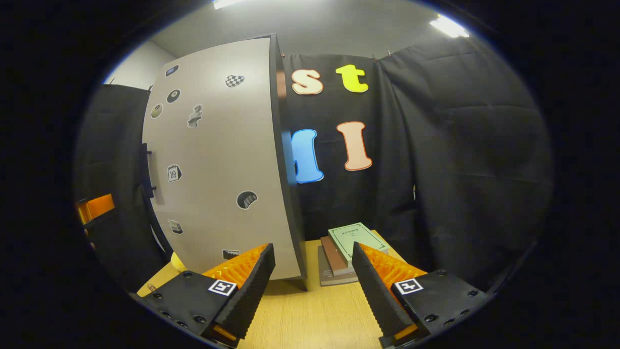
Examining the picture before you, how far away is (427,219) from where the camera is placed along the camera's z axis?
68.3 centimetres

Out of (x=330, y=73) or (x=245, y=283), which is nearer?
(x=245, y=283)

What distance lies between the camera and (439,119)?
1.892ft

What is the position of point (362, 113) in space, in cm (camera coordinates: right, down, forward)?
(29.7, -39.8, 83.7)

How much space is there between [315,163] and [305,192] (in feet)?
0.571

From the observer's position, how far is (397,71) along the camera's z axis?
0.716 meters

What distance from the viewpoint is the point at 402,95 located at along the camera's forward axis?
743mm

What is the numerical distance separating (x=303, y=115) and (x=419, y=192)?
0.781m

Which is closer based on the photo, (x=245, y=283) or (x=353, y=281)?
(x=245, y=283)

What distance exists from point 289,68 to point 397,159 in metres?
0.872

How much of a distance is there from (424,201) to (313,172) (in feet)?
2.078

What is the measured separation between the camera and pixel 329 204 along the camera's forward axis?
0.839m

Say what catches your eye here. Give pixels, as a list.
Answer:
- table (311, 317)

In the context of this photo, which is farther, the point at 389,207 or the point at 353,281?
the point at 389,207

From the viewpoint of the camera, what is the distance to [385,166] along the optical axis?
82.1 centimetres

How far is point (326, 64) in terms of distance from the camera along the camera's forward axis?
802 millimetres

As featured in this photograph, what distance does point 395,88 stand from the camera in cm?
77.5

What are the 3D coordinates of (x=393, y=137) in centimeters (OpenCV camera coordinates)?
(46.8, -24.3, 79.9)
